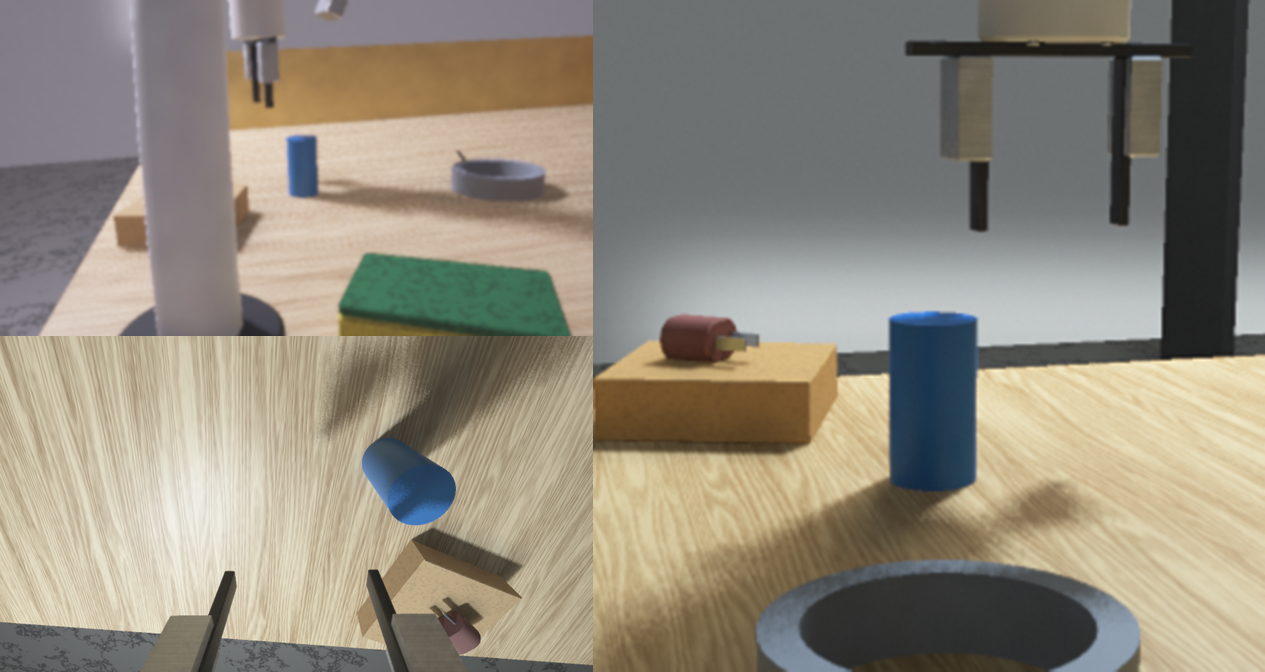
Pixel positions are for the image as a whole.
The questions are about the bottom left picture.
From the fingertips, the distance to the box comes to 0.15 m.
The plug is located 0.17 m from the end effector's fingertips.
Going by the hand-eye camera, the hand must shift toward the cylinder up.
